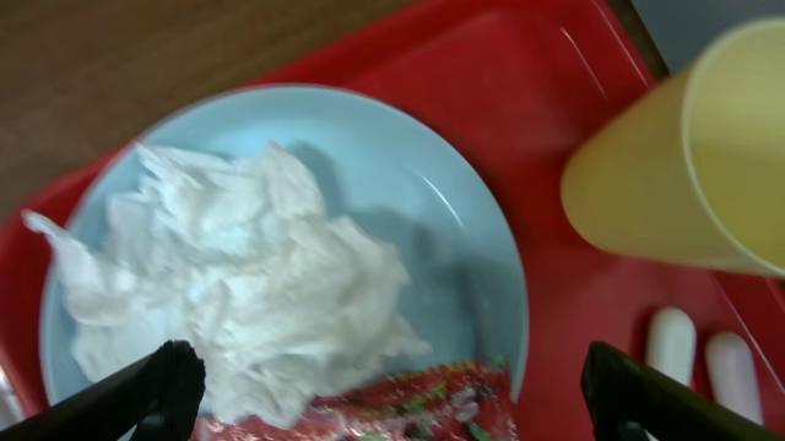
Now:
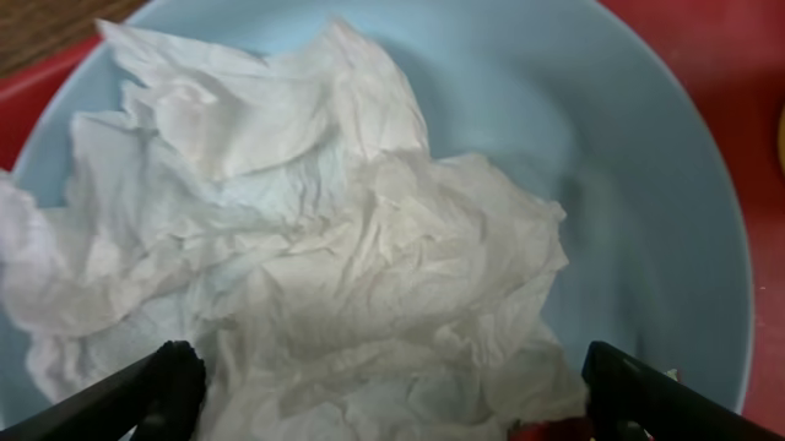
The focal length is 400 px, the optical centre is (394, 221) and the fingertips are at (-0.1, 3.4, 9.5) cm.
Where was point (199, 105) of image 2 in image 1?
[190, 189]
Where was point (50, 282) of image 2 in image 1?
[94, 295]
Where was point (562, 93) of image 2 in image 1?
[414, 173]
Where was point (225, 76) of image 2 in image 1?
[206, 172]
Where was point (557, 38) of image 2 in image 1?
[408, 141]
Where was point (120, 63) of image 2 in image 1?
[144, 165]
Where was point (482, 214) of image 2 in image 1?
[353, 251]
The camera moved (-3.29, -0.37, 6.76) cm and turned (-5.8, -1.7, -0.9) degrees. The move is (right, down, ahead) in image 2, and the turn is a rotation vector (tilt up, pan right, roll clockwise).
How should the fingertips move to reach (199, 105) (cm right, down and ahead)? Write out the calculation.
Match in image 1: (190, 189)
Lens distortion: small
With the camera's turn undone = (190, 189) rotated by (5.8, 1.7, 0.9) degrees = (203, 145)
Shift in y = 145 - 105 = 40 px
Pixels from centre = 145 - 221 = -76 px
Depth = (focal length * move down - pixels from centre * move ahead) / shift = (400 * (-0.37) - (-76) * 6.76) / 40 = (-148 - (-513.76)) / 40 = 365.76 / 40 = 9.1 cm
Right of the camera = (x - centre x) * depth / focal length = (199 - 394) * 9.1 / 400 = -4.4 cm
Down from the camera = (y - centre y) * depth / focal length = (105 - 221) * 9.1 / 400 = -2.6 cm
Offset = (right, down, depth) - fingertips = (-4.4, -2.6, 9.1) - (-0.1, 3.4, 9.5) = (-4.3, -6.0, -0.4) cm
Between the fingers? no
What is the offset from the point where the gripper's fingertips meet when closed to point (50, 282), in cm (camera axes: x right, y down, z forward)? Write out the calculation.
Match in image 1: (94, 295)
Lens distortion: small
With the camera's turn undone = (94, 295) rotated by (5.8, 1.7, 0.9) degrees = (115, 248)
Shift in x = 115 - 50 = 65 px
Pixels from centre = 115 - 394 = -279 px
Depth = (focal length * move right - pixels from centre * move ahead) / shift = (400 * (-3.29) - (-279) * 6.76) / 65 = (-1316 - (-1886.04)) / 65 = 570.04 / 65 = 8.8 cm
Right of the camera = (x - centre x) * depth / focal length = (50 - 394) * 8.8 / 400 = -7.6 cm
Down from the camera = (y - centre y) * depth / focal length = (282 - 221) * 8.8 / 400 = 1.3 cm
Offset = (right, down, depth) - fingertips = (-7.6, 1.3, 8.8) - (-0.1, 3.4, 9.5) = (-7.5, -2.1, -0.7) cm
Between the fingers? no
